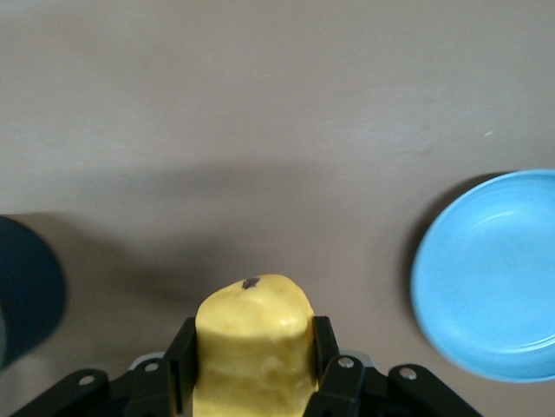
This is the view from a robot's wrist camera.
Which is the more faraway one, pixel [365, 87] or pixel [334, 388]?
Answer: pixel [365, 87]
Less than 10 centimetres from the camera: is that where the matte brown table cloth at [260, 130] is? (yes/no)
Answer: no
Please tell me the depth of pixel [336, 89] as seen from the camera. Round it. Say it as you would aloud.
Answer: thirty-one centimetres
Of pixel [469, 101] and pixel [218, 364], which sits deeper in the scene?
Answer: pixel [469, 101]
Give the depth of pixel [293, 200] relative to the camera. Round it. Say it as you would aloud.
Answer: thirty-three centimetres
